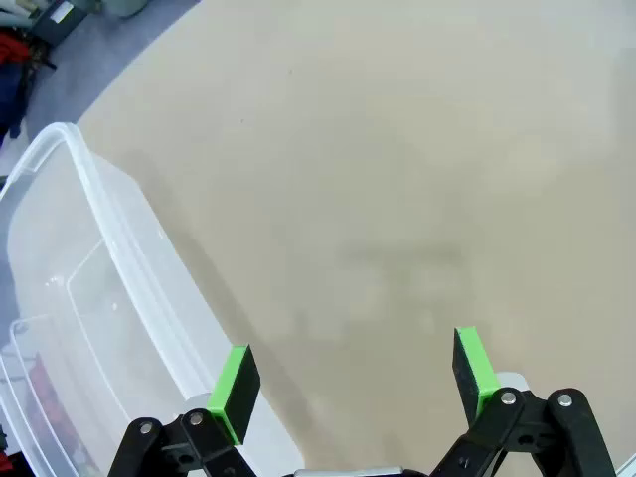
[request] How far from the camera would you say the spot at pixel 325,456 is?
Options: 124 millimetres | 240 millimetres | 466 millimetres | 64 millimetres
[reply] 240 millimetres
[request] What's the camera depth reading for the spot at pixel 321,163?
Options: 433 millimetres | 265 millimetres
[reply] 265 millimetres
[request] Kindly provide the distance between the spot at pixel 317,122 and the spot at pixel 329,173.
Options: 43 millimetres | 374 millimetres | 89 millimetres | 182 millimetres
[reply] 43 millimetres
[request] Along the viewing direction, how far away is the spot at pixel 501,347?
Options: 222 millimetres | 661 millimetres | 383 millimetres
[reply] 222 millimetres
[request] What's the camera's distance to the spot at pixel 329,173?
Options: 263 millimetres | 539 millimetres | 376 millimetres | 773 millimetres
[reply] 263 millimetres
[request] Find the real distance, not the image one, between the spot at pixel 631,232 and the spot at pixel 325,456.
Options: 295 millimetres | 418 millimetres
[reply] 295 millimetres
[request] Is the spot at pixel 631,232 less than 400 millimetres out from the lens?
Options: Yes | No
[reply] Yes
[request] In this photo, does the spot at pixel 317,122 lie less than 150 millimetres from the point the shot was taken from?
Options: No | Yes
[reply] No
